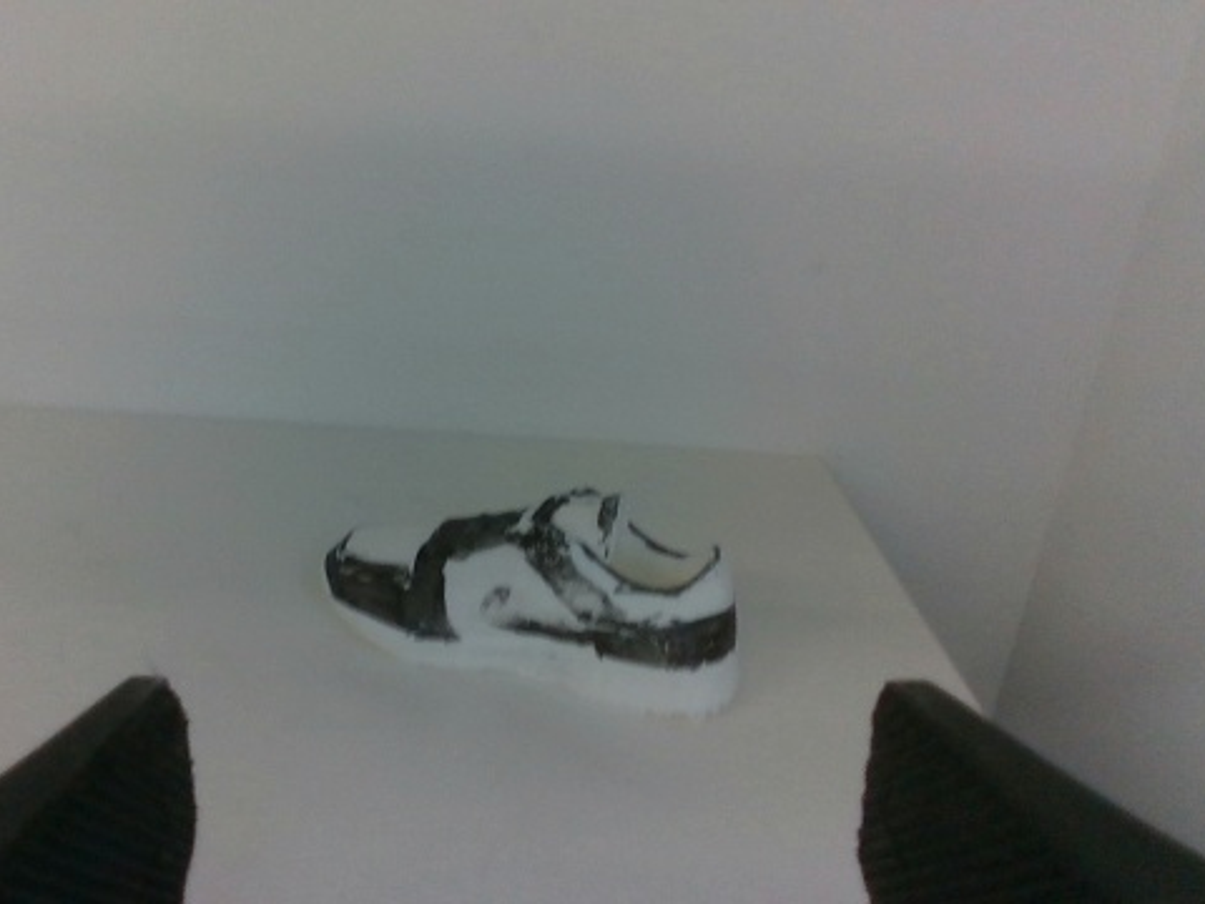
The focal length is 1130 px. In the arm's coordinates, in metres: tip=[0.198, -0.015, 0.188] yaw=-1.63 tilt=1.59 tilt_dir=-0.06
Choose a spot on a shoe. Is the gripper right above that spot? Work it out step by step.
Shoe: at (538, 596)
Spot straight below the gripper: below the picture
Offset right in the picture ~ 0.017 m
Offset up in the picture ~ 0.281 m
Picture right, in the arm's axes = (cos(yaw), sin(yaw)) = (cos(-1.63), sin(-1.63)) = (-0.059, -0.998)
Picture up, in the arm's axes = (-sin(yaw), cos(yaw)) = (0.998, -0.059)
Move = offset right * picture right + offset up * picture up = 0.017 * (-0.059, -0.998) + 0.281 * (0.998, -0.059) = (0.279, -0.034) m
Goal = tip + move = (0.198, -0.015) + (0.279, -0.034) = (0.477, -0.049) m
Distance to move = sqrt(0.279**2 + (-0.034)**2) = 0.281 m
Lined up (within 0.02 m)? 0.281 >= 0.02, so no
